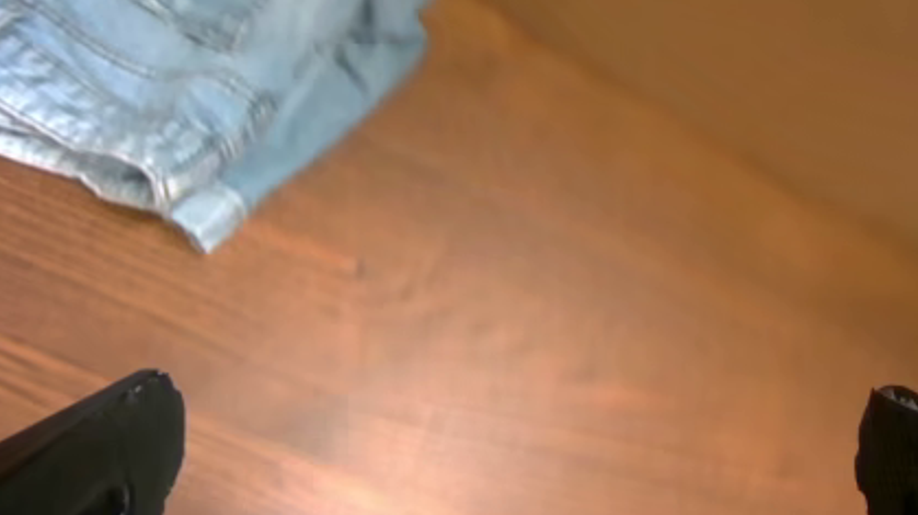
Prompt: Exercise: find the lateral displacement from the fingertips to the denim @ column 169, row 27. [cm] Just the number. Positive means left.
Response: +22.4

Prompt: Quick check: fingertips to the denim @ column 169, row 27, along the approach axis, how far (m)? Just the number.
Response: 0.366

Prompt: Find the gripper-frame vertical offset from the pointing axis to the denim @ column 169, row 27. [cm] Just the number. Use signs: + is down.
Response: +4.9

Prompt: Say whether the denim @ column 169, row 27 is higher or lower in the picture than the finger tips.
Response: higher

